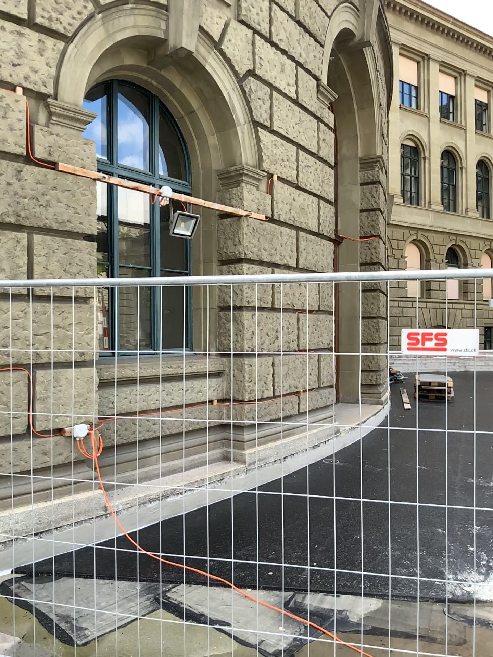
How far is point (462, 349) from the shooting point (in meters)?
2.09

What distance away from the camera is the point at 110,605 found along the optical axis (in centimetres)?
336

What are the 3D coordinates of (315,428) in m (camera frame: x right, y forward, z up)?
(0.28, 2.25, -0.42)

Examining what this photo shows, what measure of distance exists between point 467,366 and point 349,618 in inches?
76.6

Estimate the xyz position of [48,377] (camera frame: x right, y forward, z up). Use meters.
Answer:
(-1.48, 4.06, -0.38)

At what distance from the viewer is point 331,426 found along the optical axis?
7.37 ft

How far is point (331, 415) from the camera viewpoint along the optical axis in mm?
2301

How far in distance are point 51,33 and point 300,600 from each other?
14.4 feet

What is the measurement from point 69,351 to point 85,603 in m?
1.75

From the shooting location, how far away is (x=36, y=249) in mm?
4051

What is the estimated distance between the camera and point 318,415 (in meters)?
2.31

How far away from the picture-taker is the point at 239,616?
3230mm

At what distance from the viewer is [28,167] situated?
157 inches

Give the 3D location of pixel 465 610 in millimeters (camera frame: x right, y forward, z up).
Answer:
(1219, 3068, -1596)

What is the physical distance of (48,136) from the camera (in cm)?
414
